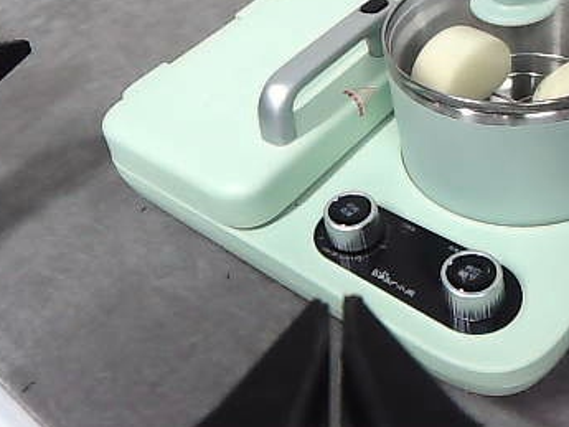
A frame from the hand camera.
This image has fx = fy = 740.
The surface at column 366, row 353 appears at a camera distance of 10.1 centimetres.
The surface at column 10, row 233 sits 60.9 centimetres from the camera.
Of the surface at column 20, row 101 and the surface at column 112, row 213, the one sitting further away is the surface at column 20, row 101.
